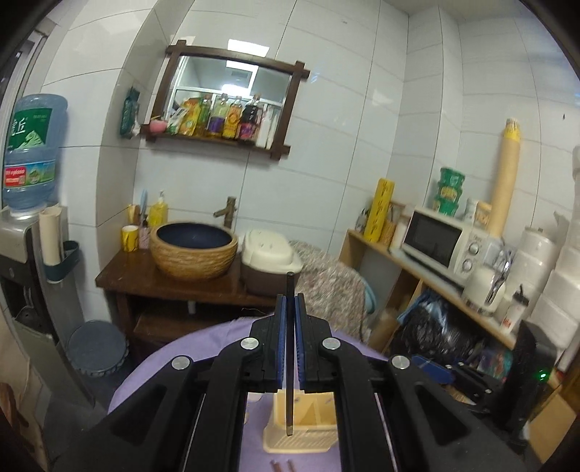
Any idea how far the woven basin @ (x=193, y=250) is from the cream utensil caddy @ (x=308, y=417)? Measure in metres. 0.626
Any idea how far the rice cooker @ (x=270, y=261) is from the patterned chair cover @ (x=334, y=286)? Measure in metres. 0.307
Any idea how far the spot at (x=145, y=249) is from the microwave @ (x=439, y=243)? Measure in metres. 1.376
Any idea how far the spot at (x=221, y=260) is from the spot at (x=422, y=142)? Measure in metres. 1.244
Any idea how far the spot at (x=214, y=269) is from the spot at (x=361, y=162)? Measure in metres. 1.042
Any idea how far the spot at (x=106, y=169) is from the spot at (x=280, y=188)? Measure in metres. 0.871
